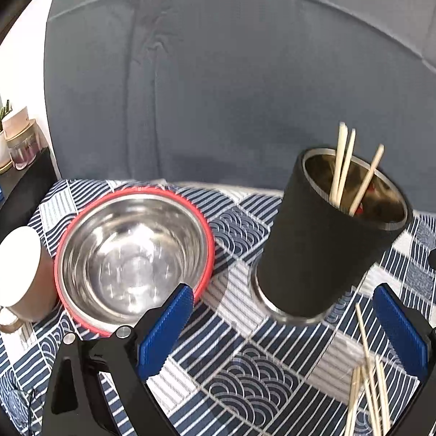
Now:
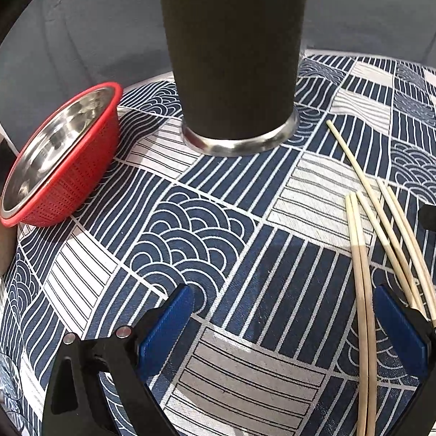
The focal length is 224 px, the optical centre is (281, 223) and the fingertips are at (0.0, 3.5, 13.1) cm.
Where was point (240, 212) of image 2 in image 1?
[291, 373]
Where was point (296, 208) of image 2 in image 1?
[324, 374]
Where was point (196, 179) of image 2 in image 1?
[264, 341]
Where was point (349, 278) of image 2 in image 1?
[343, 416]
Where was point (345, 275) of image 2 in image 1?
[342, 414]
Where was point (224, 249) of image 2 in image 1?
[279, 394]
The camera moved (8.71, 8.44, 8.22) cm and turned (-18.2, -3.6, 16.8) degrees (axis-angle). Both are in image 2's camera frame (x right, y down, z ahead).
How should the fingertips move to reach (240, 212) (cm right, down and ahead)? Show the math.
Match in image 1: (291, 373)
Lens distortion: too large to triangulate
Depth ≈ 15.0 cm
Right of the camera = (x − centre x) × depth ÷ focal length = (240 − 281) × 15.0 ÷ 224 = -2.7 cm
Down from the camera = (y − centre y) × depth ÷ focal length = (212 − 223) × 15.0 ÷ 224 = -0.7 cm
Offset = (right, down, depth) − fingertips = (-2.7, -0.7, 15.0) − (0.0, 3.5, 13.1) = (-2.7, -4.2, 1.9) cm
Between the fingers? no
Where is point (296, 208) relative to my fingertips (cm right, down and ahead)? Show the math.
Match in image 1: (324, 374)
Lens distortion: too large to triangulate
Depth ≈ 15.4 cm
Right of the camera = (x − centre x) × depth ÷ focal length = (296 − 281) × 15.4 ÷ 224 = 1.0 cm
Down from the camera = (y − centre y) × depth ÷ focal length = (208 − 223) × 15.4 ÷ 224 = -1.0 cm
Offset = (right, down, depth) − fingertips = (1.0, -1.0, 15.4) − (0.0, 3.5, 13.1) = (1.0, -4.5, 2.3) cm
Between the fingers? no
